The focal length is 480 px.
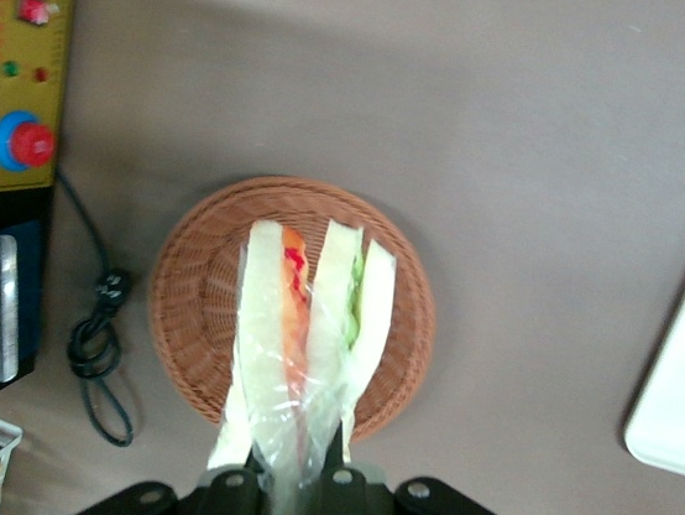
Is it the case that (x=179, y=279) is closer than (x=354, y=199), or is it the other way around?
(x=354, y=199)

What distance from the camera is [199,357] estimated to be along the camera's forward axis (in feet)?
1.769

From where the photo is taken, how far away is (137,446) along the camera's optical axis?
0.610 m

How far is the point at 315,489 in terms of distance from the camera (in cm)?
11.3

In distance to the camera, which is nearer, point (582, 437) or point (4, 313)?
point (4, 313)

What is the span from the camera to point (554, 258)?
492 millimetres

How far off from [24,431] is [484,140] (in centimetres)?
65.9

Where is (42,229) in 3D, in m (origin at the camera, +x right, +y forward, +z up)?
(-0.330, 0.540, 0.031)

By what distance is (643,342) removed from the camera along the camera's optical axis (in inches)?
19.60

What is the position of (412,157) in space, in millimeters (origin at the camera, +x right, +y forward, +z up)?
(72, 489, 102)

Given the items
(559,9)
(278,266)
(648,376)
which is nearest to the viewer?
(278,266)

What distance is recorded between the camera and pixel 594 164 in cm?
46.6

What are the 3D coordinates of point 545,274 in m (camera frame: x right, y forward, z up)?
(0.215, 0.497, -0.018)

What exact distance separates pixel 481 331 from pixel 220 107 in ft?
1.204

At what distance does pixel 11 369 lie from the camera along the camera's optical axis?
1.602 feet

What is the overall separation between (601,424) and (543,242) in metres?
0.221

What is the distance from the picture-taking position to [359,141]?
49.3 centimetres

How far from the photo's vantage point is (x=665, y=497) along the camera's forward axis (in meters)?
0.532

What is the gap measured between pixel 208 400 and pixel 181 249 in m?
0.167

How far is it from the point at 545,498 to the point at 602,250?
0.299 m

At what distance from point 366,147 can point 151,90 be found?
0.235 meters

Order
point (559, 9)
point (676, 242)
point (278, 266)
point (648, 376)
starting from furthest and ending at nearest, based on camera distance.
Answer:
point (648, 376) > point (676, 242) > point (559, 9) > point (278, 266)
